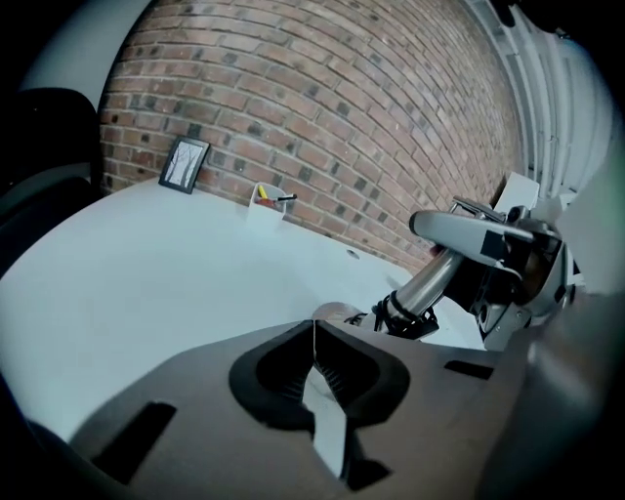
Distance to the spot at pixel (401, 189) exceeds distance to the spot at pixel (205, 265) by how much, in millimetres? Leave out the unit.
315
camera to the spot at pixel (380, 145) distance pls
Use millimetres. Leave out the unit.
413
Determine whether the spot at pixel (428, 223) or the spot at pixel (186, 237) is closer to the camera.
spot at pixel (428, 223)
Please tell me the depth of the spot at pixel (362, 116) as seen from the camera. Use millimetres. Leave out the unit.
351
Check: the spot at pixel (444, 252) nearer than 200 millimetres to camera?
yes
